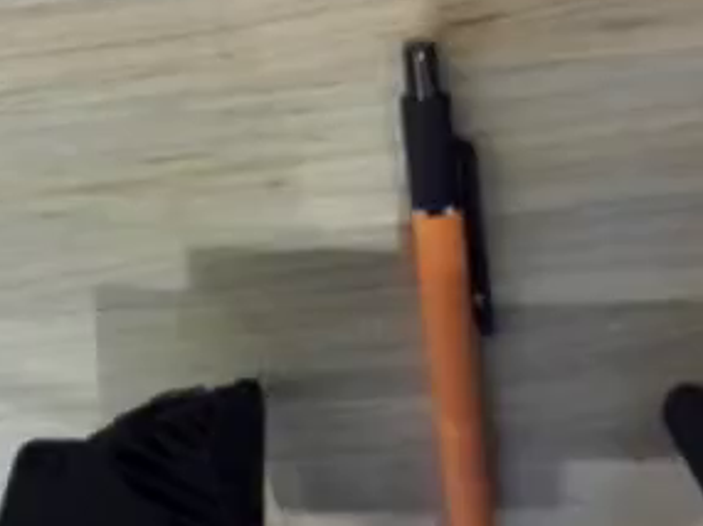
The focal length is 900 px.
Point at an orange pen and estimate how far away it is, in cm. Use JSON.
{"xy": [440, 156], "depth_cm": 17.9}
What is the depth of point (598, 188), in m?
0.188
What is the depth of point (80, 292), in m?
0.203
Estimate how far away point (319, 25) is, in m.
0.177
